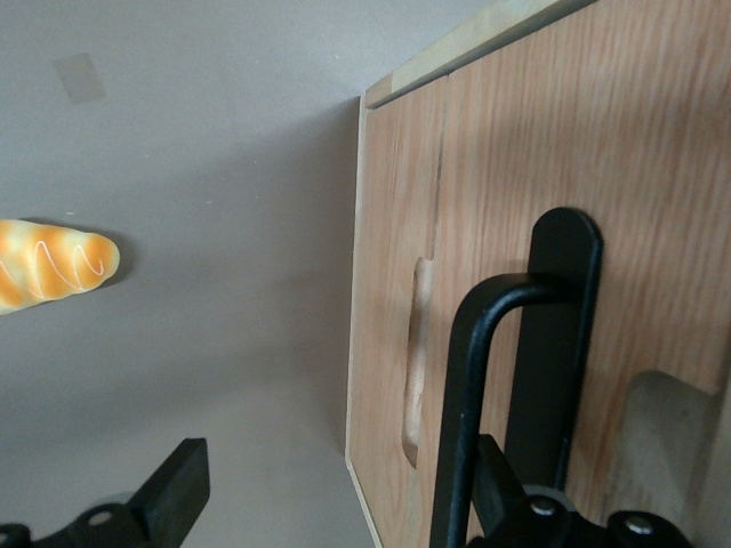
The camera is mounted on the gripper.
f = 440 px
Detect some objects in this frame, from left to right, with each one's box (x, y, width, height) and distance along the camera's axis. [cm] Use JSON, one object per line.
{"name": "toy bread", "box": [0, 219, 119, 95], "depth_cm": 29.5}
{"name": "wooden cabinet", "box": [347, 0, 384, 548], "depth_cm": 11.6}

